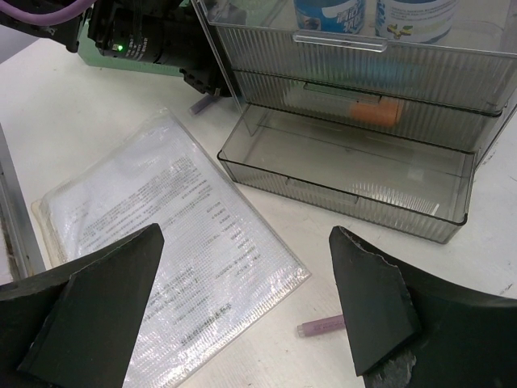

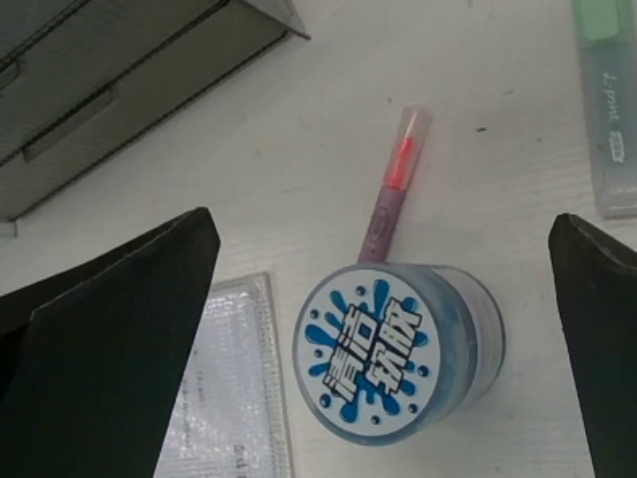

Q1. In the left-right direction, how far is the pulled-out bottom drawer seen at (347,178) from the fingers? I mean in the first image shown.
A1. Approximately 4.1 inches to the right.

